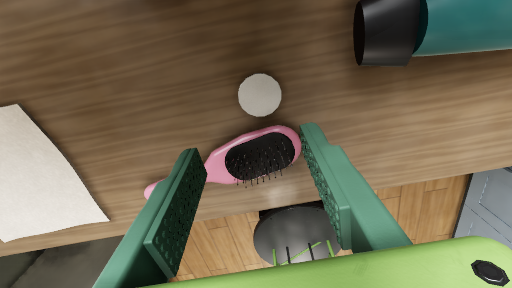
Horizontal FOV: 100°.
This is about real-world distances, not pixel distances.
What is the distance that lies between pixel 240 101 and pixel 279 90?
47 millimetres

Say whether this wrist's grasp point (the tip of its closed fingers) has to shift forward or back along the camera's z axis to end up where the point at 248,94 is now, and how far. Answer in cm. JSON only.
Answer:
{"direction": "forward", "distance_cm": 10.8}

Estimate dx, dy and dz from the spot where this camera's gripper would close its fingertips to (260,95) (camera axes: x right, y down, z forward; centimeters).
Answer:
(0.9, -5.8, 10.9)

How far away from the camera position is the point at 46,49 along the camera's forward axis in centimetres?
23.3

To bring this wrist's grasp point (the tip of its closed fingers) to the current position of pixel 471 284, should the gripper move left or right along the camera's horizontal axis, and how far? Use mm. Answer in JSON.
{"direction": "right", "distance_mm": 38}

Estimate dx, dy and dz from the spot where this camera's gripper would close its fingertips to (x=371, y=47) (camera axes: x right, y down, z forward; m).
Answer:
(0.102, -0.084, 0.040)

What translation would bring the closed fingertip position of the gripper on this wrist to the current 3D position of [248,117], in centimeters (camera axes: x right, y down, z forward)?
(-0.6, -3.4, 12.7)

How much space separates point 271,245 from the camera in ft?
3.849

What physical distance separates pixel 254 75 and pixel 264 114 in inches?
1.88

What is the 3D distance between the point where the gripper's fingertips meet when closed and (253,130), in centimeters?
13.7

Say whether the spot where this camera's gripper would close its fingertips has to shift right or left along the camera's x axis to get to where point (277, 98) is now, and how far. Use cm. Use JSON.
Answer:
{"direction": "right", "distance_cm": 2.9}

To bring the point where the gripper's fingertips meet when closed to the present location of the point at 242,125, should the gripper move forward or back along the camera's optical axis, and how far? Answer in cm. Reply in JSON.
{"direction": "forward", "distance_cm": 13.2}

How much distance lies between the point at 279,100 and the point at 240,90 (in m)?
0.047

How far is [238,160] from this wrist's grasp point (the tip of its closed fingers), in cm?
13.4

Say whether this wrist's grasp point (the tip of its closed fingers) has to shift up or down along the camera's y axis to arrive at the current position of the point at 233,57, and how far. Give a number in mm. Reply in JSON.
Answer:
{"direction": "up", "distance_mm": 96}

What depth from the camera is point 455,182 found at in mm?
1317

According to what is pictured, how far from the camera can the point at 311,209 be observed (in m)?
1.053

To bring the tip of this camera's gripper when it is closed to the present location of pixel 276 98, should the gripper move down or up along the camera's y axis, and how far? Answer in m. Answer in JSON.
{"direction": "up", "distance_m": 0.055}

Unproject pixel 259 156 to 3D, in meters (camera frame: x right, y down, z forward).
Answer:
(0.004, 0.015, 0.262)

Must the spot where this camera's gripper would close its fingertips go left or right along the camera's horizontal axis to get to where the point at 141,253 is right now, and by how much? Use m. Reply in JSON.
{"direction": "left", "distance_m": 0.036}
